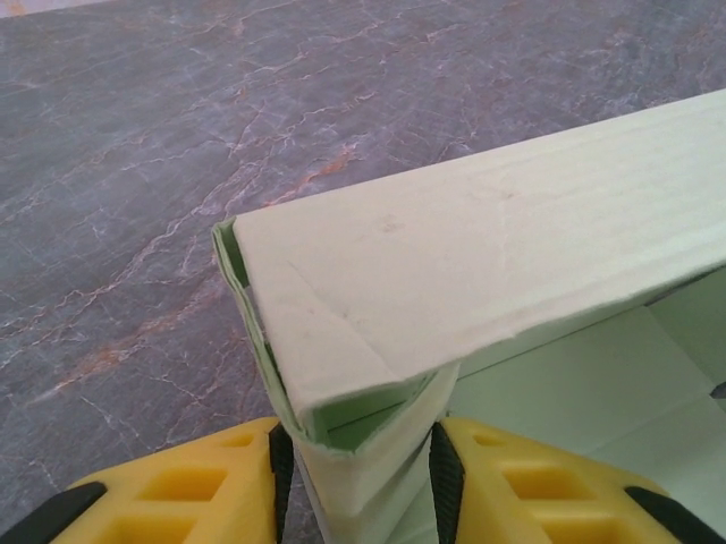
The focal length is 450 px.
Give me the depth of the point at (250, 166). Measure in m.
0.230
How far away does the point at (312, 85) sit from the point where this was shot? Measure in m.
0.276
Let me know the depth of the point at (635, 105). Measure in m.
0.274
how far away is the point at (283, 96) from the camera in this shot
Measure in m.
0.268
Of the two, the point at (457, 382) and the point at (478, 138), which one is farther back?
point at (478, 138)
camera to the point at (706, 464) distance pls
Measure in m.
0.143
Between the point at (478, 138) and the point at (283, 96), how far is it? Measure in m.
0.118
